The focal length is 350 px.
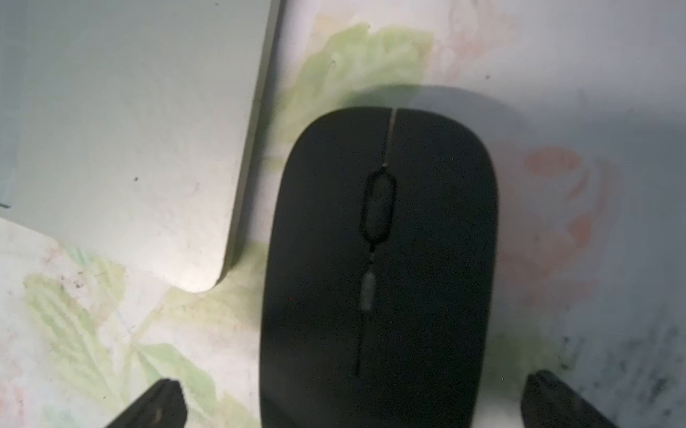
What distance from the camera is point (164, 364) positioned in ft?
0.443

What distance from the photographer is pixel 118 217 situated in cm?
12.1

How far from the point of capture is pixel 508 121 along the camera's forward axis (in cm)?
9.4

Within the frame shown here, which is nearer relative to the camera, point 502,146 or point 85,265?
point 502,146

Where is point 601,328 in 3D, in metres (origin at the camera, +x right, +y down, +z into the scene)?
(0.069, 0.028, 0.096)

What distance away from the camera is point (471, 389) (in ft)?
0.286

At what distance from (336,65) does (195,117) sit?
0.047 m

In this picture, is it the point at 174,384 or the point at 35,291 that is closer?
the point at 174,384

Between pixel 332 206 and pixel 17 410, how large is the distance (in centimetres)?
17.4

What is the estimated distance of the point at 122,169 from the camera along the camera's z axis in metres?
0.119

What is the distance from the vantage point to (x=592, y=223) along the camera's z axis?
9.3cm

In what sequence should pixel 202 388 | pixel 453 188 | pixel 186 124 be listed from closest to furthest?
pixel 453 188 < pixel 186 124 < pixel 202 388

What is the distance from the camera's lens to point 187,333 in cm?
13.0

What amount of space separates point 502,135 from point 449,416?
0.068 meters

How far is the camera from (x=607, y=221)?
0.092m

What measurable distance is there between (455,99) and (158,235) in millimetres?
101

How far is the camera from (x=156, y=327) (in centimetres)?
13.4

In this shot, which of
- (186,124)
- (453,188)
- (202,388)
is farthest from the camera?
(202,388)

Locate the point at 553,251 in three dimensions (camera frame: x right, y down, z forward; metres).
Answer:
(0.057, 0.009, 0.096)

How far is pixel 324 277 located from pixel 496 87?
6.5 centimetres

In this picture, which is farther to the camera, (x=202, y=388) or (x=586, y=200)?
(x=202, y=388)

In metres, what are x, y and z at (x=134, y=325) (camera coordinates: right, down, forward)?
(-0.078, 0.039, 0.136)

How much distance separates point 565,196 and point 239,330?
10.7 cm
